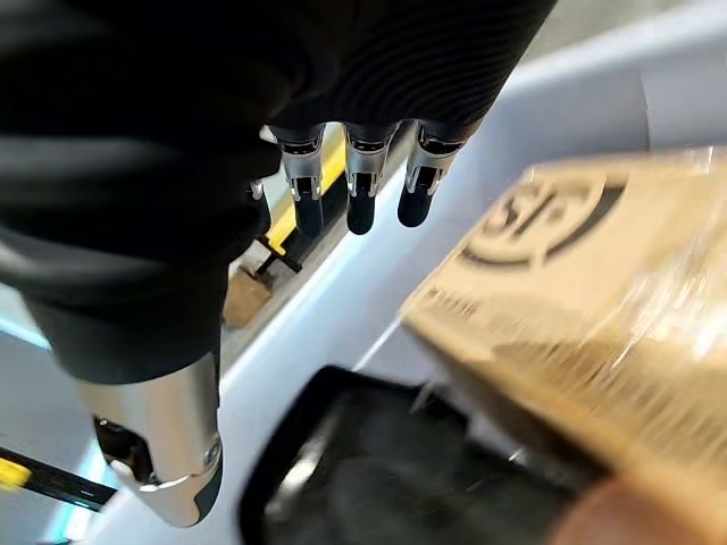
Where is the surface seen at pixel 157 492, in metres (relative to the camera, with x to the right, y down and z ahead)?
(-0.042, 0.045, 0.080)

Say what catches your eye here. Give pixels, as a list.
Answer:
- printed carton (591, 295)
- box wall (477, 204)

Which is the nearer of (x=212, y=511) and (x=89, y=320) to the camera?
(x=89, y=320)

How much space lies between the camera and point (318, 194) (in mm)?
172

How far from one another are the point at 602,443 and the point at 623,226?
0.417 feet

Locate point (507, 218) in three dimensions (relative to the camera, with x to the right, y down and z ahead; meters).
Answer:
(0.120, -0.053, 0.270)

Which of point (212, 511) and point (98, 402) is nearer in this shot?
point (98, 402)

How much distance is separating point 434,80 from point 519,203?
0.225 m

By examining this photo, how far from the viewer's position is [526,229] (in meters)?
0.251

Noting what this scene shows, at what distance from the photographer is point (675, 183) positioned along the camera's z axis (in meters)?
0.203

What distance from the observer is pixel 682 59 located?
0.659ft

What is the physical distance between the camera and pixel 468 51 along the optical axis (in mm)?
69

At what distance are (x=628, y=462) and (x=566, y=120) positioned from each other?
241 millimetres

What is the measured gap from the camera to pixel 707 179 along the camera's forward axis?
0.192 metres

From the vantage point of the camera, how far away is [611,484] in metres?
0.144

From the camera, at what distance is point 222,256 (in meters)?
0.060

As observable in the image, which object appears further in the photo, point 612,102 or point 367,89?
point 612,102
